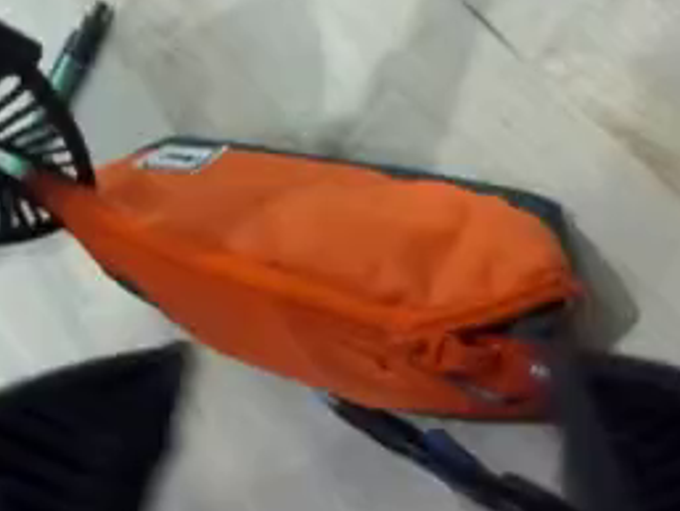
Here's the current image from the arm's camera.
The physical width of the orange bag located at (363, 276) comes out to 7.9cm.
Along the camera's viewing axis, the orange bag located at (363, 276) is 30.7cm out.
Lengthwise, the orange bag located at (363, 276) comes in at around 17.8cm.
